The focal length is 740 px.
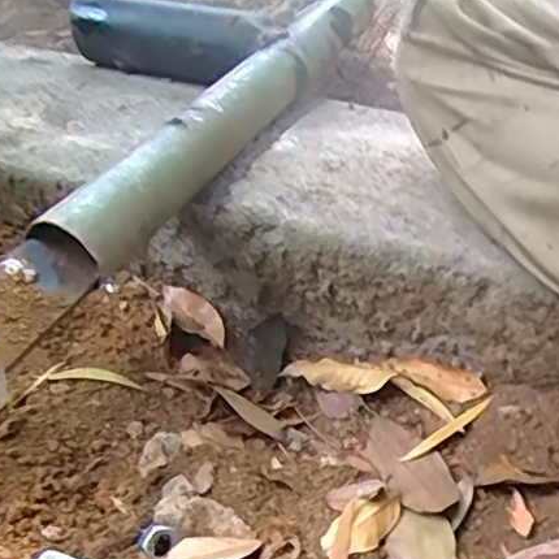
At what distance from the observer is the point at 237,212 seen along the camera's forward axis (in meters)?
0.581

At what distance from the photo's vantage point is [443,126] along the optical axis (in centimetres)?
53.1

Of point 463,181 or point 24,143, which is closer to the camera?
point 463,181

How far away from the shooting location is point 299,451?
536 millimetres

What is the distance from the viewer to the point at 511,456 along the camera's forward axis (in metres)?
0.526

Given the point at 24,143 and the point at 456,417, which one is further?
the point at 24,143

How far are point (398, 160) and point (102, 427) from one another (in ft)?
1.107

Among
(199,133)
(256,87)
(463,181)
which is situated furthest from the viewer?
(256,87)

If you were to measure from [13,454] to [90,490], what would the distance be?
2.29 inches

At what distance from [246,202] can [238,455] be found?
19.6 centimetres

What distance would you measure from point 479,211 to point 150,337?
10.80 inches

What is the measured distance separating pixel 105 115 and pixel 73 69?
143mm

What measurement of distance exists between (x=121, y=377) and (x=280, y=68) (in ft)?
1.074

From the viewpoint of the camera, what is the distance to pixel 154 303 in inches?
25.11

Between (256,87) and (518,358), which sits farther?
(256,87)

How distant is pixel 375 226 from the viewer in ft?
1.837

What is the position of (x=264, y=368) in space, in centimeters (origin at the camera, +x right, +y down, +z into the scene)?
(-1.2, 7.1, 58.8)

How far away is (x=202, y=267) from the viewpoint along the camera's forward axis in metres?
0.614

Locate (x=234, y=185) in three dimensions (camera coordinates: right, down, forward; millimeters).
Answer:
(-36, -75, 607)

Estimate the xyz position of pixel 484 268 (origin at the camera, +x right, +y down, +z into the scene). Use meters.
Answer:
(0.144, -0.007, 0.526)

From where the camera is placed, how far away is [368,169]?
638 mm

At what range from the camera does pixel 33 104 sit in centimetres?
72.7

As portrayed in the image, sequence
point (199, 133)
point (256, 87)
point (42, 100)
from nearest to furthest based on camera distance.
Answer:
point (199, 133)
point (256, 87)
point (42, 100)
